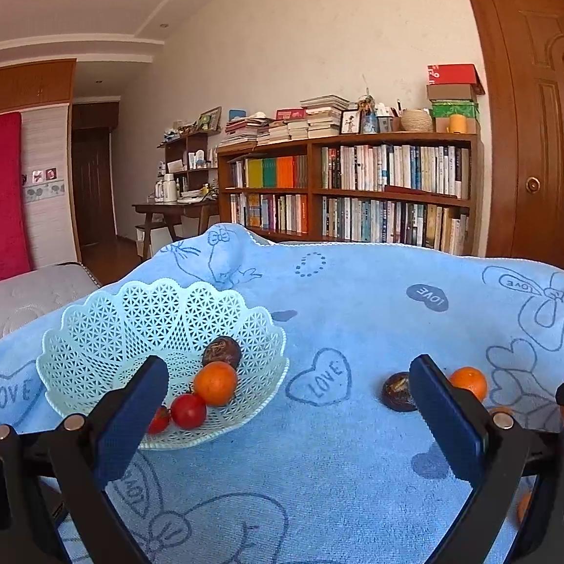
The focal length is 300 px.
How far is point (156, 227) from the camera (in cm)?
291.8
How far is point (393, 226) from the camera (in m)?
1.308
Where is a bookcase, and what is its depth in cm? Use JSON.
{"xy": [314, 193], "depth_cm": 148.4}
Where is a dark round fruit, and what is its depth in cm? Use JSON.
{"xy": [225, 350], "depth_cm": 26.5}
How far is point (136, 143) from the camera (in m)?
3.632
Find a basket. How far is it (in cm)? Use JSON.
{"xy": [415, 120], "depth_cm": 104.0}
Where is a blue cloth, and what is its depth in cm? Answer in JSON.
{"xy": [336, 489], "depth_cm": 15.8}
